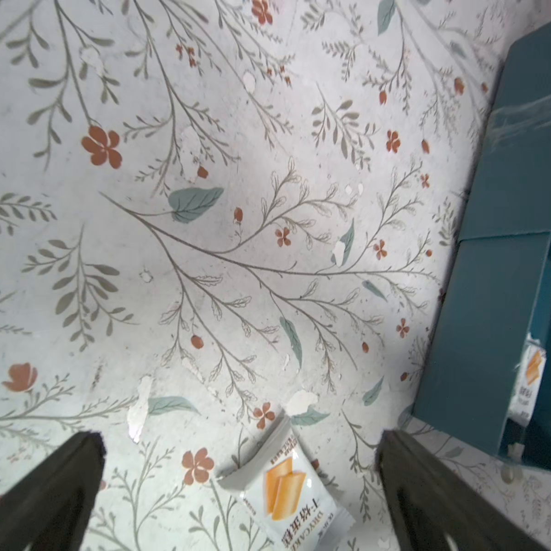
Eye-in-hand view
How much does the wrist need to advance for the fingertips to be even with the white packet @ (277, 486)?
1.6 in
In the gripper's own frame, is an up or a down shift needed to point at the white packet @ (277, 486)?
down
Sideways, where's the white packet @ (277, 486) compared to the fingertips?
right 0.6 in
